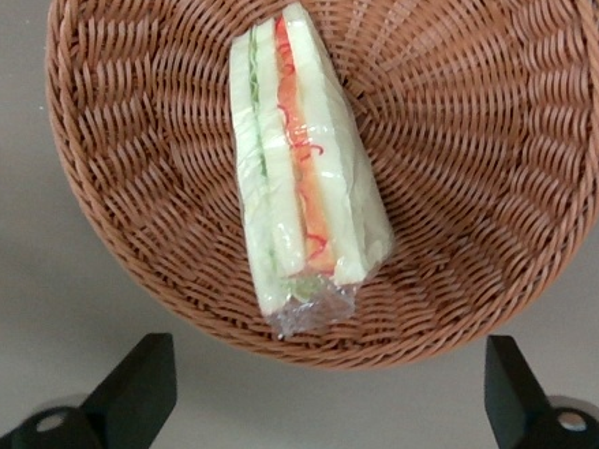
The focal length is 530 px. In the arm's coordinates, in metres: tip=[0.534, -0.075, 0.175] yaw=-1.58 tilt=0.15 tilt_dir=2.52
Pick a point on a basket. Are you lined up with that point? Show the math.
Basket: at (506, 3)
Spot straight below the gripper: (354, 264)
Error right in the picture ≈ 0.071 m
Error up in the picture ≈ 0.102 m
Picture right, in the arm's axes = (cos(yaw), sin(yaw)) = (cos(-1.58), sin(-1.58)) = (-0.009, -1.000)
Picture up, in the arm's axes = (-sin(yaw), cos(yaw)) = (1.000, -0.009)
Move = error right * picture right + error up * picture up = 0.071 * (-0.009, -1.000) + 0.102 * (1.000, -0.009) = (0.101, -0.072) m
New position = tip + move = (0.534, -0.075) + (0.101, -0.072) = (0.635, -0.147) m
Distance to move = sqrt(0.101^2 + (-0.072)^2) = 0.124 m
Lined up (within 0.02 m)? 0.124 >= 0.02, so no
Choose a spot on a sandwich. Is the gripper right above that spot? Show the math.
Sandwich: at (299, 180)
Spot straight below the gripper: (354, 264)
Error right in the picture ≈ -0.026 m
Error up in the picture ≈ 0.029 m
Picture right, in the arm's axes = (cos(yaw), sin(yaw)) = (cos(-1.58), sin(-1.58)) = (-0.009, -1.000)
Picture up, in the arm's axes = (-sin(yaw), cos(yaw)) = (1.000, -0.009)
Move = error right * picture right + error up * picture up = -0.026 * (-0.009, -1.000) + 0.029 * (1.000, -0.009) = (0.029, 0.026) m
New position = tip + move = (0.534, -0.075) + (0.029, 0.026) = (0.563, -0.049) m
Distance to move = sqrt(0.029^2 + 0.026^2) = 0.039 m
Lined up (within 0.02 m)? 0.039 >= 0.02, so no
